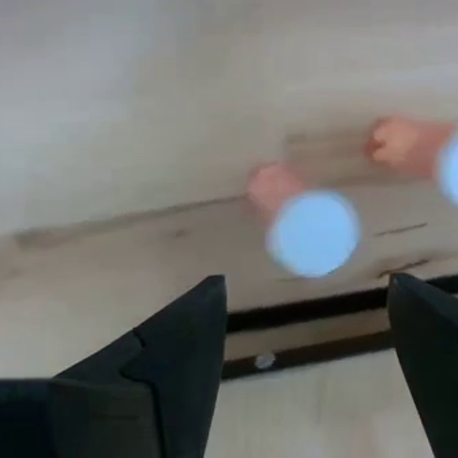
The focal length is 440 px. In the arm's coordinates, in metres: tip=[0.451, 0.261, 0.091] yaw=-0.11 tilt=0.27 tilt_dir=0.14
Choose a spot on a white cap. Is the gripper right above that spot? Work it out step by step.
White cap: at (315, 232)
Going straight down, the gripper lands at: (281, 262)
Gap right in the image ~ 0.010 m
Gap up in the image ~ 0.009 m
Image right, in the arm's axes = (cos(yaw), sin(yaw)) = (cos(-0.11), sin(-0.11)) = (0.994, -0.110)
Image up, in the arm's axes = (-sin(yaw), cos(yaw)) = (0.110, 0.994)
Move = gap right * image right + gap up * image up = 0.010 * (0.994, -0.110) + 0.009 * (0.110, 0.994) = (0.011, 0.008) m
Goal = tip + move = (0.451, 0.261) + (0.011, 0.008) = (0.462, 0.269) m
Length of the move = sqrt(0.011**2 + 0.008**2) = 0.014 m
Lined up (within 0.02 m)? 0.014 < 0.02, so yes
